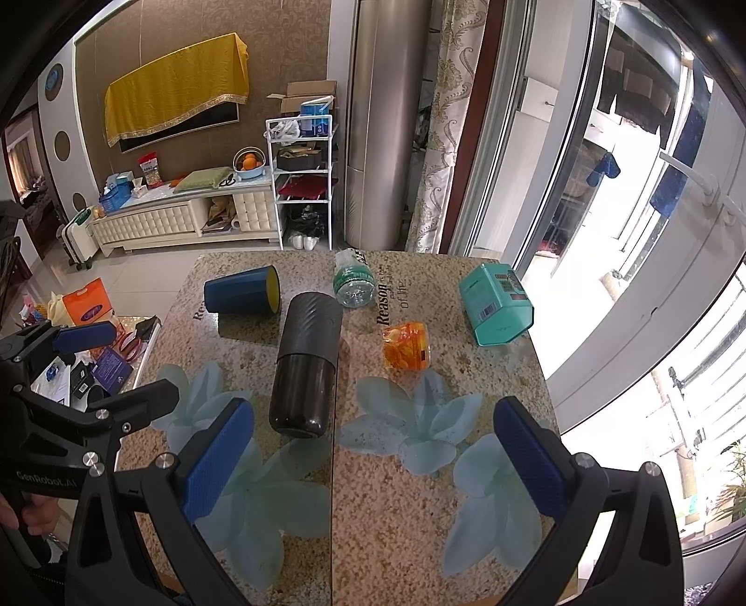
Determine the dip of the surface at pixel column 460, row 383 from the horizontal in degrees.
0°
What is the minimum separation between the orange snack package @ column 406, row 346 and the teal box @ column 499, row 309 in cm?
7.8 cm
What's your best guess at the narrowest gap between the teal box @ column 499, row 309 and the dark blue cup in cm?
28.0 cm
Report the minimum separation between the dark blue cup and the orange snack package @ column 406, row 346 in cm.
16.3 cm
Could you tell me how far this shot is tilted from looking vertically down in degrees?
43°
